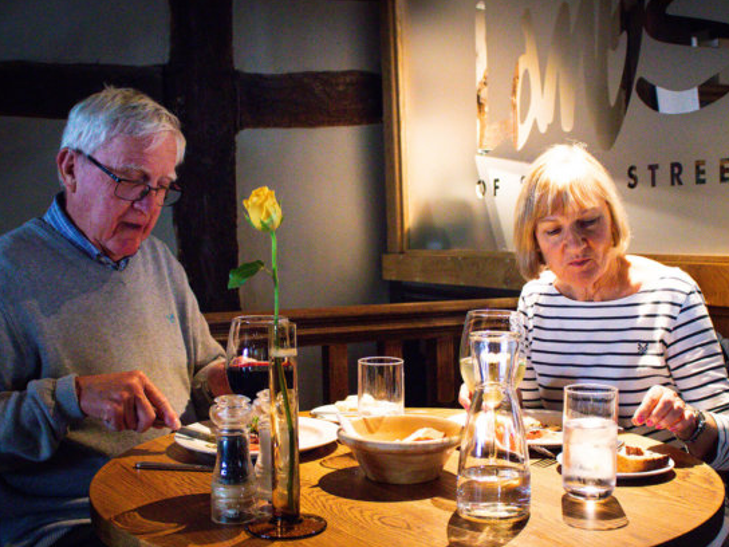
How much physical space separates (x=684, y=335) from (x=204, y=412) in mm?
1139

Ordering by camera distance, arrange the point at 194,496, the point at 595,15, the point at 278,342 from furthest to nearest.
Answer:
the point at 595,15 > the point at 194,496 > the point at 278,342

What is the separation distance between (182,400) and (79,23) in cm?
257

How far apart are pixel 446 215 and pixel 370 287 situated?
0.69 meters

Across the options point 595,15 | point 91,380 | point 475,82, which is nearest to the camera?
point 91,380

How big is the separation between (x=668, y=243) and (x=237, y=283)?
1.99 metres

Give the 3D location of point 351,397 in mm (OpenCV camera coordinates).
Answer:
(-27, 264, 1776)

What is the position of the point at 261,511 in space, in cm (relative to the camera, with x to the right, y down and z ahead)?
(-14, 34, 118)

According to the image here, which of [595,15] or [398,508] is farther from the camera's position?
[595,15]

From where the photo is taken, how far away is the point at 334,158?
4346mm

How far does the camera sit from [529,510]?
116 cm

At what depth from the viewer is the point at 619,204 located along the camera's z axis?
6.40 feet

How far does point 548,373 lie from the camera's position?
1.95m

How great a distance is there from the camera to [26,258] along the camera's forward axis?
179 centimetres

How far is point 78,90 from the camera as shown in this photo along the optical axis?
3937 millimetres

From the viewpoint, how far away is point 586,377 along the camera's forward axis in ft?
6.16

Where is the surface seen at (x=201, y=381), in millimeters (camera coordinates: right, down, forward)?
(-388, 258, 2011)

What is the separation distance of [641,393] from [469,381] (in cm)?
53

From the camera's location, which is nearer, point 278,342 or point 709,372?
point 278,342

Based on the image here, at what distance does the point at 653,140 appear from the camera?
2.69 m

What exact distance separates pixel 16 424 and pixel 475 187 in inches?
104

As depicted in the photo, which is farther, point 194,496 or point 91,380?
point 91,380

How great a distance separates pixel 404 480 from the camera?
1294 millimetres
